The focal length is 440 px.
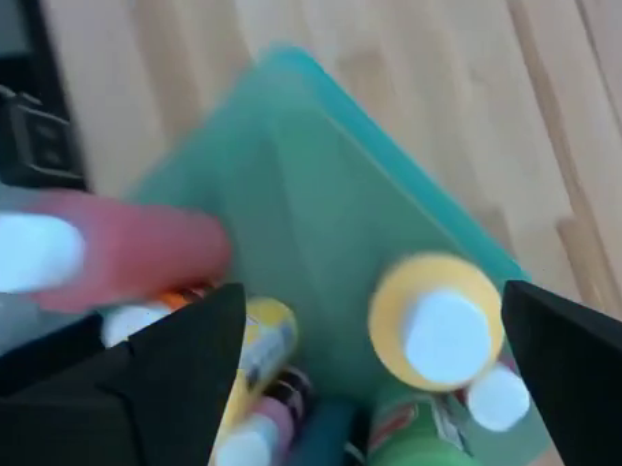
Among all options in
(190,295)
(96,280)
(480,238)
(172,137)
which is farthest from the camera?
(172,137)

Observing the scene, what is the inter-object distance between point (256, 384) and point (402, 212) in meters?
0.151

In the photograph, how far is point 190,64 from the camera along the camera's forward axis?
0.324m

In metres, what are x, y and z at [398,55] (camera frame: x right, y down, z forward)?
(0.060, -0.121, 0.298)

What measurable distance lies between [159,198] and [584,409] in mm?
300

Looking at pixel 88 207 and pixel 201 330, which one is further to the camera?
pixel 88 207

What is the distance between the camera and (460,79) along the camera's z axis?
0.291 m

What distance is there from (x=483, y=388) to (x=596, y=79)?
218 mm

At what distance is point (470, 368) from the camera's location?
14.5 cm

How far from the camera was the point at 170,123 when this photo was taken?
1.068ft

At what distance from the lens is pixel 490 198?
0.938 ft

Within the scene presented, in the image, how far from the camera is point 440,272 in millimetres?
161

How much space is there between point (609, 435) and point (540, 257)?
0.233m

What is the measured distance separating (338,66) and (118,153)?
171 mm

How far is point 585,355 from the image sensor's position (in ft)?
0.244

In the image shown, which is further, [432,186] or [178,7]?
[178,7]

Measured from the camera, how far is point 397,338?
0.160m

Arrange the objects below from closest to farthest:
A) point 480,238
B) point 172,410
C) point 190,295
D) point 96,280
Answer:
point 172,410, point 96,280, point 190,295, point 480,238

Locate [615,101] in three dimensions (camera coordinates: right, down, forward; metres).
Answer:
(0.199, -0.086, 0.273)

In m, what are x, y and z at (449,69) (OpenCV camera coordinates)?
(0.093, -0.111, 0.292)

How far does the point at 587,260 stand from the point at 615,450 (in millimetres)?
244

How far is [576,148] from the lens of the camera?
0.277 m
